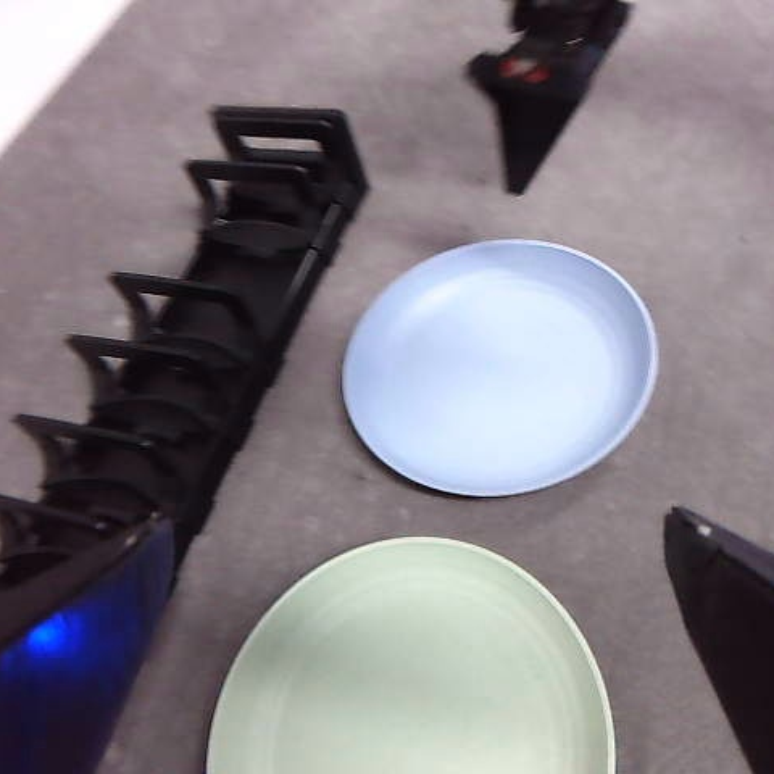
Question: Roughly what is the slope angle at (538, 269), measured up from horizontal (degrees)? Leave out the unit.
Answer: 38

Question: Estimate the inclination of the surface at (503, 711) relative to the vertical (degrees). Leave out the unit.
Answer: 89

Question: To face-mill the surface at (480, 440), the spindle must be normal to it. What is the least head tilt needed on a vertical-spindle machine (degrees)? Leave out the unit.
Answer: 1

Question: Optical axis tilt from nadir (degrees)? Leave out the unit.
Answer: 36

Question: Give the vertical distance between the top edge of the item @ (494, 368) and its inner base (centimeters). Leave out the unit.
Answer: 1.8

